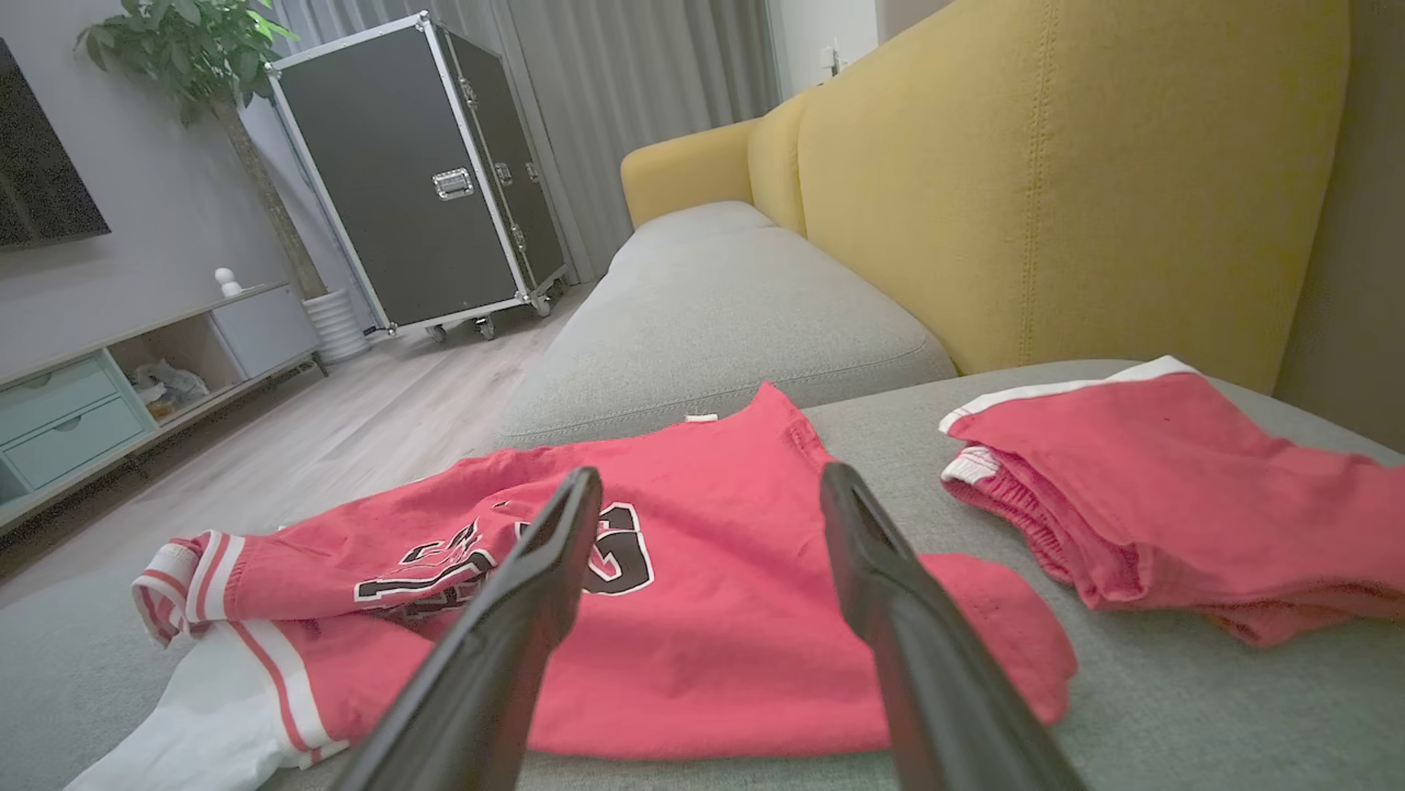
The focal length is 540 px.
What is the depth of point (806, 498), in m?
0.29
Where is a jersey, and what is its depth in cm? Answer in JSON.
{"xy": [682, 616], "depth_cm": 21.5}
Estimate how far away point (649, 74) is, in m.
3.12
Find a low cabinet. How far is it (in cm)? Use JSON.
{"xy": [98, 386], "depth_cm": 169.5}
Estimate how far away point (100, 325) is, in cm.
202.0
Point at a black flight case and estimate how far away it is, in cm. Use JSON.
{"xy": [416, 176], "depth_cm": 229.9}
